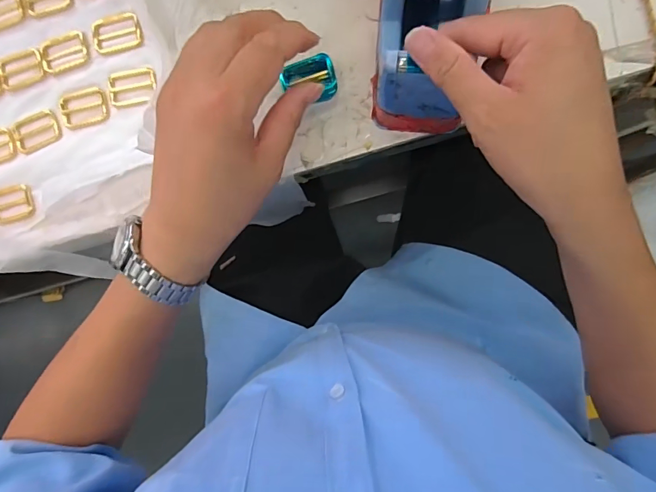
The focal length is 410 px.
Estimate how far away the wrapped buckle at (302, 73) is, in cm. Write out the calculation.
Edge pixels: (279, 78), (336, 78)
Physical span ≈ 4.8 cm
Span in pixels = 336 - 279 = 57 px
Depth = focal length · physical span / span in pixels = 410 · 4.8 / 57 = 34.5 cm
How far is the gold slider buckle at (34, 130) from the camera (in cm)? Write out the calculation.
Edge pixels: (16, 142), (59, 121)
Physical span ≈ 4.5 cm
Span in pixels = √((59 - 16)² + (142 - 121)²) = 48 px
Depth = focal length · physical span / span in pixels = 410 · 4.5 / 48 = 38.4 cm
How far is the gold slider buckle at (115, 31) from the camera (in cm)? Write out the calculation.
Edge pixels: (92, 40), (141, 27)
Physical span ≈ 4.5 cm
Span in pixels = √((141 - 92)² + (40 - 27)²) = 51 px
Depth = focal length · physical span / span in pixels = 410 · 4.5 / 51 = 36.2 cm
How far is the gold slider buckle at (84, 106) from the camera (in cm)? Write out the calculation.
Edge pixels: (60, 115), (108, 101)
Physical span ≈ 4.6 cm
Span in pixels = √((108 - 60)² + (115 - 101)²) = 50 px
Depth = focal length · physical span / span in pixels = 410 · 4.6 / 50 = 37.7 cm
